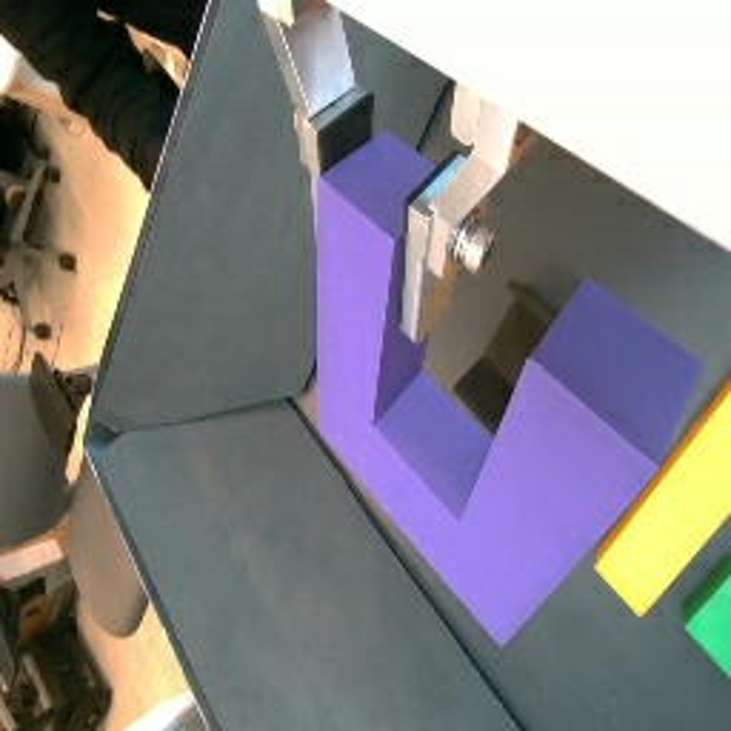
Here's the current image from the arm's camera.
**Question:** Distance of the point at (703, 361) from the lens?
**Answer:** It's 32.4 cm away.

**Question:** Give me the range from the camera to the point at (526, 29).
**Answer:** Approximately 6.4 cm.

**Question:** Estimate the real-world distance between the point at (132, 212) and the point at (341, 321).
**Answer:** Roughly 232.5 cm.

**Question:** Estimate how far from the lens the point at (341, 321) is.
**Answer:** Its depth is about 15.1 cm.

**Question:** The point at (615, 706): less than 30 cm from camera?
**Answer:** nope

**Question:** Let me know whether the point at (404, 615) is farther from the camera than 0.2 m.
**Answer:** yep

